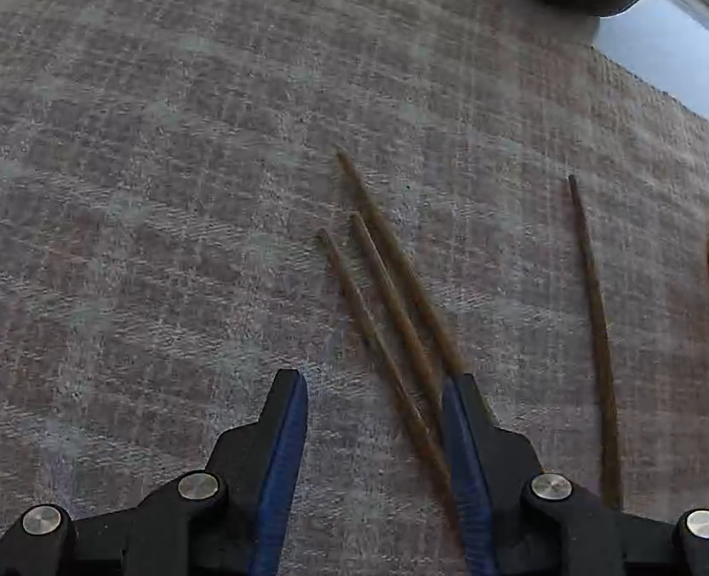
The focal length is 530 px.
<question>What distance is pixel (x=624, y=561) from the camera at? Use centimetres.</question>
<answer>6.4 centimetres</answer>
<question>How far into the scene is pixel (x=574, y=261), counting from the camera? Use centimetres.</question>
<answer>22.0 centimetres</answer>
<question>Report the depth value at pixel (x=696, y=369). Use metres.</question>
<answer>0.229 metres</answer>
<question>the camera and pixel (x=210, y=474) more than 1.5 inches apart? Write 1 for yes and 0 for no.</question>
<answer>1</answer>
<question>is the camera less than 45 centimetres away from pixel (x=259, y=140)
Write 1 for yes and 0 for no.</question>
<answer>1</answer>
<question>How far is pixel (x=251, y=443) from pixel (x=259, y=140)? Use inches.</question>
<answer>4.9 inches</answer>
